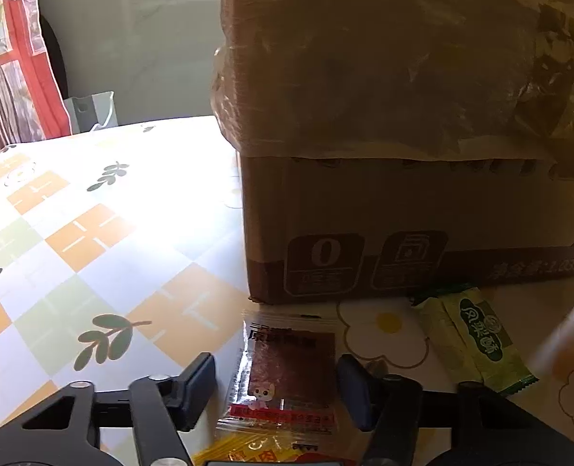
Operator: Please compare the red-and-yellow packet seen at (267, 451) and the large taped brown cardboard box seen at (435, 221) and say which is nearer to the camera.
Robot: The red-and-yellow packet is closest.
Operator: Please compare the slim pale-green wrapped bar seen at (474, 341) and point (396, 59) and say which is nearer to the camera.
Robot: Point (396, 59) is closest.
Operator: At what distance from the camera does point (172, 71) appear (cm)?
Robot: About 117.6 cm from the camera.
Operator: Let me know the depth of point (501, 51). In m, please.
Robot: Its depth is about 0.099 m.
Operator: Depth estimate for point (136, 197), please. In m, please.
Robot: About 0.260 m.
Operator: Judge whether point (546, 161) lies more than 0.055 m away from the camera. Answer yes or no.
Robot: yes
